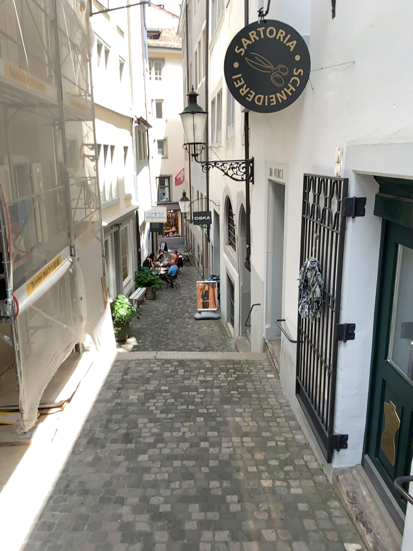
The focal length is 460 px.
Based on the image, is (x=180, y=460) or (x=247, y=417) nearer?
(x=180, y=460)

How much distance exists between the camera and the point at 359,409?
127 inches

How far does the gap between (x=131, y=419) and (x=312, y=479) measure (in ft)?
6.26

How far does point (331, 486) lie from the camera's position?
3.36m

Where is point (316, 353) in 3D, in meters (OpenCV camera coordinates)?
(0.89, 0.65, 3.76)

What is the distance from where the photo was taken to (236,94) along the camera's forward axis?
323 centimetres

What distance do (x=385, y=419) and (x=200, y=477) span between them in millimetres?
1471

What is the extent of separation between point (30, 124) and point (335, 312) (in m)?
3.25

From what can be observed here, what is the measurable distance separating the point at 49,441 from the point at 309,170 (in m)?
3.32

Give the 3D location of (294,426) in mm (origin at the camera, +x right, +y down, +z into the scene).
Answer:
(840, 1464, 4422)

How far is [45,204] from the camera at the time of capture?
4758 mm

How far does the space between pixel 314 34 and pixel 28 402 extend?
4.00 meters

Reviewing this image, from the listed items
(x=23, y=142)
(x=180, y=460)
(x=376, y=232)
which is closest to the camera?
(x=376, y=232)

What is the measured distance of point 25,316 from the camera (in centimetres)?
417

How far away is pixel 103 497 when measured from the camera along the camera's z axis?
329 cm

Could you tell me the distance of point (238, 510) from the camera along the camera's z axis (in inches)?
124

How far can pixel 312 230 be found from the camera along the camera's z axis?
148 inches

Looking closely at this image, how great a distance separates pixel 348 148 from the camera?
111 inches

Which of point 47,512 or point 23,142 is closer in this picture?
point 47,512

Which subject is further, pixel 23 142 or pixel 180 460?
pixel 23 142

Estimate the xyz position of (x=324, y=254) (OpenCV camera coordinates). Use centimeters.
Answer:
(87, -15, 340)

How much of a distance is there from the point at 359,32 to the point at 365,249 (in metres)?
1.28

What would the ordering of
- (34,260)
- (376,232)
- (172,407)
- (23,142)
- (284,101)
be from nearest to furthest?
(376,232) < (284,101) < (23,142) < (34,260) < (172,407)
